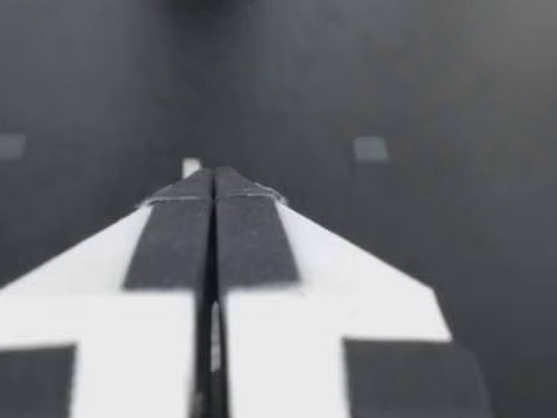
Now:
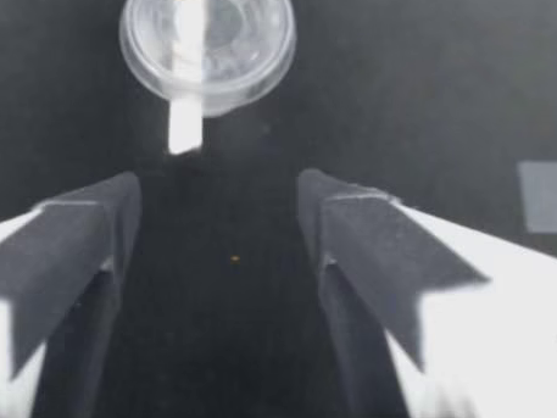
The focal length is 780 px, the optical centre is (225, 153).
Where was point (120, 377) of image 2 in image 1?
out of view
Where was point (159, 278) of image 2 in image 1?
out of view
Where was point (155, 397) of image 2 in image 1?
out of view
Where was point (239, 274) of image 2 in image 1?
out of view
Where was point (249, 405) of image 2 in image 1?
out of view
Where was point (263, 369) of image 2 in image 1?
out of view
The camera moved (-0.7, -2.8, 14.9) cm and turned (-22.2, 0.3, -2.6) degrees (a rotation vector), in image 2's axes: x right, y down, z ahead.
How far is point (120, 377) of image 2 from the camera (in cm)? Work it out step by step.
In image 1: out of view, so can't triangulate
Estimated depth ≈ 20.0 cm
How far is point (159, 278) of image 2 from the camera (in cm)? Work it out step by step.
In image 1: out of view, so can't triangulate
Estimated depth ≈ 21.0 cm
